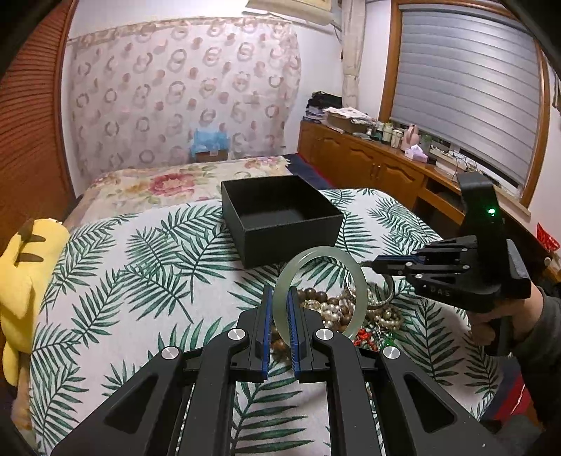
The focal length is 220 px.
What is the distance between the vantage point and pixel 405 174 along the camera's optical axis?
1.207 m

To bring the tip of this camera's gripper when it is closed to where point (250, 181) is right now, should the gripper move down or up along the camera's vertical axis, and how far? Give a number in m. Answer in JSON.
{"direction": "up", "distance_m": 0.120}

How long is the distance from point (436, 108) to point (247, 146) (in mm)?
1829

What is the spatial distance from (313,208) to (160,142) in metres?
1.959

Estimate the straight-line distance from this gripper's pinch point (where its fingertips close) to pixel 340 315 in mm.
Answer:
84

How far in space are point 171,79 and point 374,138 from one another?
6.165 feet

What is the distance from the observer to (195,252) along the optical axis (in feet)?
0.849

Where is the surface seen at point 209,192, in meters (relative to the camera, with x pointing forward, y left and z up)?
(0.998, 0.345, 0.225)

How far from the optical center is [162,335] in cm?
16.6

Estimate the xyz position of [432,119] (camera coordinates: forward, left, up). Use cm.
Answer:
(123.7, -124.3, 97.5)

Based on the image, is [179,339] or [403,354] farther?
[179,339]

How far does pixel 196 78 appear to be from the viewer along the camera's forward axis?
1.441m

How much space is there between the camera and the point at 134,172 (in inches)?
42.95

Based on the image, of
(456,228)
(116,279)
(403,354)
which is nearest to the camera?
(403,354)

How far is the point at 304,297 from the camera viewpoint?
19.8 cm

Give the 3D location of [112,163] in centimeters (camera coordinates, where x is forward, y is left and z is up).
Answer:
(149.8, 159.6, 71.6)

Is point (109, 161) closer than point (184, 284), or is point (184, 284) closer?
point (184, 284)

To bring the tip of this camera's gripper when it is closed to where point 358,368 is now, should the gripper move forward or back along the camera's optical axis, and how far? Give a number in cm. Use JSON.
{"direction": "back", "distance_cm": 7.1}

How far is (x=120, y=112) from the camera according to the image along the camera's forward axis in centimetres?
127.3

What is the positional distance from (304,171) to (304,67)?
1421 mm

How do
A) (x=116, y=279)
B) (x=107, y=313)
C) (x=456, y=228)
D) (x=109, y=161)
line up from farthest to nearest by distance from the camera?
1. (x=109, y=161)
2. (x=456, y=228)
3. (x=116, y=279)
4. (x=107, y=313)

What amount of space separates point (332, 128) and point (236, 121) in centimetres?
92.6

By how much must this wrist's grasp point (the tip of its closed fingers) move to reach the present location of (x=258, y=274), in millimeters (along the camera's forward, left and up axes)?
(113, 25, -5)

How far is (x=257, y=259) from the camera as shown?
0.241 metres

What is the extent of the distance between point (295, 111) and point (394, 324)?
2345 millimetres

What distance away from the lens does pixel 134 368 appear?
5.17 inches

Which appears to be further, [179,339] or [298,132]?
[298,132]
